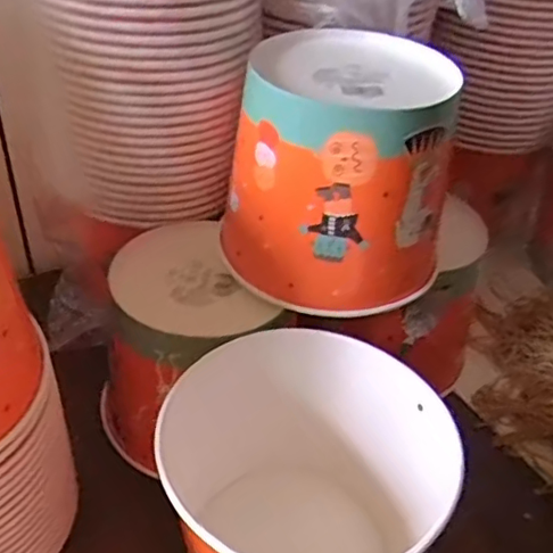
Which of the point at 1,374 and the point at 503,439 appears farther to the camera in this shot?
the point at 503,439

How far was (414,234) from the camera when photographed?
41.3 centimetres

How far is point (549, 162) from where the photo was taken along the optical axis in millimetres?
661

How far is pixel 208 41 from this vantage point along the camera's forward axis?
42.6 cm

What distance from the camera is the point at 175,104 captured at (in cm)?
44.1

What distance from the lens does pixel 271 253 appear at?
417 millimetres

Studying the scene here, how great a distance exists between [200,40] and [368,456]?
29.8 centimetres

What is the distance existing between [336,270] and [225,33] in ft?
0.57

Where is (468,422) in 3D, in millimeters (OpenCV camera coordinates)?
(168, 128, 565)

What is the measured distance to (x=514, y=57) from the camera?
2.020 ft

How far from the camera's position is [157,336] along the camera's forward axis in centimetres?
40.9

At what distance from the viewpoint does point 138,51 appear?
41.6 cm

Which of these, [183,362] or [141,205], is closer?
[183,362]

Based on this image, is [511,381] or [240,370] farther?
[511,381]

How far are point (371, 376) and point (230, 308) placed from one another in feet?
0.34

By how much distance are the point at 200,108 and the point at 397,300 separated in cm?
18.9

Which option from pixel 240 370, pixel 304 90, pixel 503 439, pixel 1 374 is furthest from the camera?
pixel 503 439

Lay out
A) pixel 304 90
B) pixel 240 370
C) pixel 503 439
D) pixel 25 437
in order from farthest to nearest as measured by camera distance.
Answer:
pixel 503 439, pixel 240 370, pixel 304 90, pixel 25 437

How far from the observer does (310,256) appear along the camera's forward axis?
0.40 meters

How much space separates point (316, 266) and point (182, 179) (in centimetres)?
13.3

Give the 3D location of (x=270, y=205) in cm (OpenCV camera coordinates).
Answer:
(-0.4, -4.4, 40.2)

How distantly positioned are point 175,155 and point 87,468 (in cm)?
24.2

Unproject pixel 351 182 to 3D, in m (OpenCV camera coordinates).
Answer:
(0.043, -0.054, 0.374)
